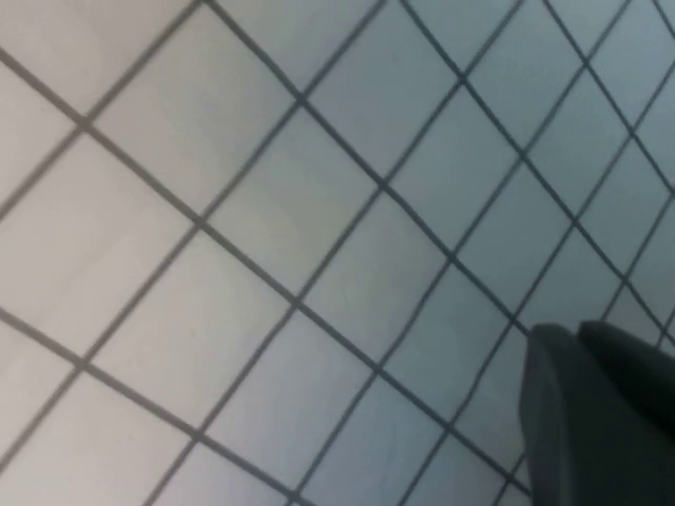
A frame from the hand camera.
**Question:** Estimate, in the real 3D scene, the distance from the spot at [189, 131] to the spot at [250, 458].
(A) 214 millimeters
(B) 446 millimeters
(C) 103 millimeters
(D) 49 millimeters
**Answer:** (C)

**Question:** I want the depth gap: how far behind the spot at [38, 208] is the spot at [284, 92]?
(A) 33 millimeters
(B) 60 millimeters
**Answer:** (A)

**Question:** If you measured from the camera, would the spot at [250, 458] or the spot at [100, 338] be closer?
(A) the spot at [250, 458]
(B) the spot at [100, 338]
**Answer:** (B)

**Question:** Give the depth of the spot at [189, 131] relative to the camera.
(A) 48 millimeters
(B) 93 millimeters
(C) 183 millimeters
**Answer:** (C)

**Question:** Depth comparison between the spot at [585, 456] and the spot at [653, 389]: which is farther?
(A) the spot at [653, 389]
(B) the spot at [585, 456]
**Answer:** (A)

